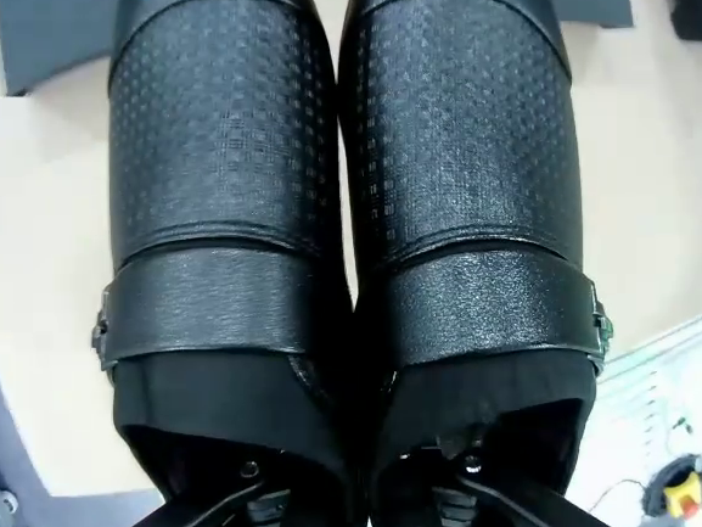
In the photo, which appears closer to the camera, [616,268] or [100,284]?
[100,284]

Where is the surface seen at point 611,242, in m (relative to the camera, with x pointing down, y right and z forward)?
(-0.025, 0.288, 0.431)

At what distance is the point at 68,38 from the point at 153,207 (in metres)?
0.272

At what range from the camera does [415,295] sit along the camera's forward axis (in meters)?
0.099

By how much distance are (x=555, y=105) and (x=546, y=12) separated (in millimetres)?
39

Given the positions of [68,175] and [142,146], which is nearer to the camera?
[142,146]

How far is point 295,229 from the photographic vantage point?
0.101m

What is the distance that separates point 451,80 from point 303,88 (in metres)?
0.039

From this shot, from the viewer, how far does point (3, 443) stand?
110.2cm

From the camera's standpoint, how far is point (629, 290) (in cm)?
44.2

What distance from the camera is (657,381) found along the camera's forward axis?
63.4cm

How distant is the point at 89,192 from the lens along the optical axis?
0.325 metres

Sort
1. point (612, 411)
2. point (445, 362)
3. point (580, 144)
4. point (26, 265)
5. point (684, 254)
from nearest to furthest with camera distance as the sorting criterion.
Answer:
point (445, 362), point (26, 265), point (580, 144), point (684, 254), point (612, 411)

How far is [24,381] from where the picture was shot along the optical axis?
1.054 ft

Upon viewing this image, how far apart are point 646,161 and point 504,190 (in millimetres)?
470

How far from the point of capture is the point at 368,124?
0.374ft

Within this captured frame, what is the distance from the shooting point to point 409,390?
0.094 meters

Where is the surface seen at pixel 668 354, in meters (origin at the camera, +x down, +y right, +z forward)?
(0.159, 0.568, 0.634)

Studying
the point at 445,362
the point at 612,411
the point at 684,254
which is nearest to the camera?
the point at 445,362

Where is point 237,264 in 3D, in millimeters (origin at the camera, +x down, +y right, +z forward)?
(0, -24, 91)

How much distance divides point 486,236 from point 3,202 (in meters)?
0.406

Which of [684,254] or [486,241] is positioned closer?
[486,241]

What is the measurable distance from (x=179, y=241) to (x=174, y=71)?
1.81 inches
